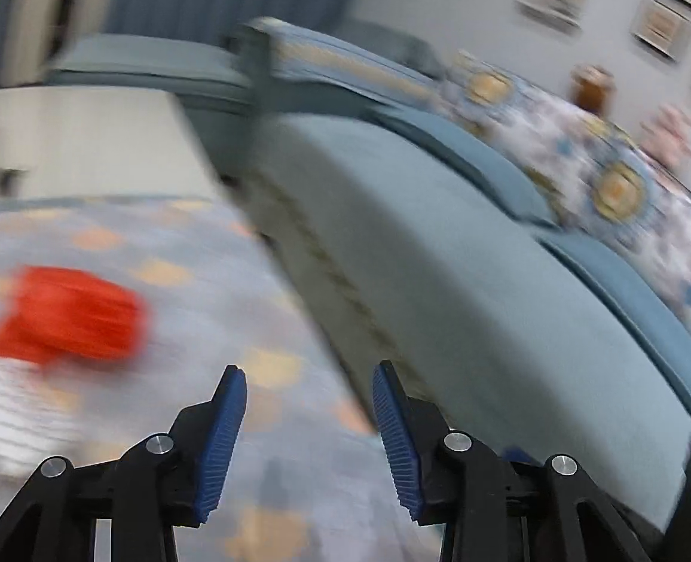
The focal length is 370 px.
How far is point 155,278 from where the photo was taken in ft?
1.076

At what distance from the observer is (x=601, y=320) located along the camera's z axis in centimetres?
61.0

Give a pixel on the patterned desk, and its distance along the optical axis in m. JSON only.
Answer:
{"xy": [263, 545], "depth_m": 0.189}

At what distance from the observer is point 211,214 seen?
44.6cm

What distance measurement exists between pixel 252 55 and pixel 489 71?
843mm

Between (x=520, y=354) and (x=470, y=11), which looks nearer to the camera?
(x=520, y=354)

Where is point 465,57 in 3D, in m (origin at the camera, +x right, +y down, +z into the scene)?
(0.477, -0.846, 1.166)

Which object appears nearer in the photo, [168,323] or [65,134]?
[168,323]

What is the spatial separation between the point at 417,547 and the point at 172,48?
1.748 meters

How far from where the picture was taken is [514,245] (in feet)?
2.339

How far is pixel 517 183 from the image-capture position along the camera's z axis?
0.900 m

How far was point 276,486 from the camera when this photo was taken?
22.6cm

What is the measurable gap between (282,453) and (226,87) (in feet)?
3.796

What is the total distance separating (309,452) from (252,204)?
3.165 feet

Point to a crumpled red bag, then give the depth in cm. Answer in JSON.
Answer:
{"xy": [66, 318], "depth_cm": 19.6}

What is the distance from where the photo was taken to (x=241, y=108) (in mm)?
1122

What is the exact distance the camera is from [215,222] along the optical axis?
43.5 centimetres

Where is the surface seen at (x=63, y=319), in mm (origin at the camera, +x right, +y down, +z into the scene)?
(-189, 27, 194)

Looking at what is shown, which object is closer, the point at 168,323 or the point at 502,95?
the point at 168,323
